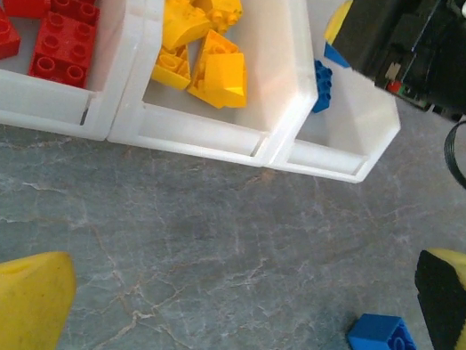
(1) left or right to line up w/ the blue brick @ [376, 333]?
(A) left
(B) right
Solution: B
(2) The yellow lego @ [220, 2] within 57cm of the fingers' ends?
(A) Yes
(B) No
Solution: A
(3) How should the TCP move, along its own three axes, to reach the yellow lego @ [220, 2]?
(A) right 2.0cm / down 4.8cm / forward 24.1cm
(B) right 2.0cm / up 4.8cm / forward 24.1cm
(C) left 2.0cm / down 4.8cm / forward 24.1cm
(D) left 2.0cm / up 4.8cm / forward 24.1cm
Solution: D
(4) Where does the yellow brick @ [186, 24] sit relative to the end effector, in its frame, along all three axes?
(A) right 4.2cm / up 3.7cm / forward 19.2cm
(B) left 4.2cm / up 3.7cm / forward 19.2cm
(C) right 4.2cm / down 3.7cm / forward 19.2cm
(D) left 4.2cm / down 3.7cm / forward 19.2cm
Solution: B
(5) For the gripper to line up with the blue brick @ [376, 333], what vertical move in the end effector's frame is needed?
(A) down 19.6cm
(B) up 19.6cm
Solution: A
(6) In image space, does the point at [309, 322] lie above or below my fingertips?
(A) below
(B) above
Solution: A
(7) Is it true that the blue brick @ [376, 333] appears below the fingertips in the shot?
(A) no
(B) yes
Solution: B
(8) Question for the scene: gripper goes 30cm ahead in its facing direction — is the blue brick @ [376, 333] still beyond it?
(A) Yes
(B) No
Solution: B
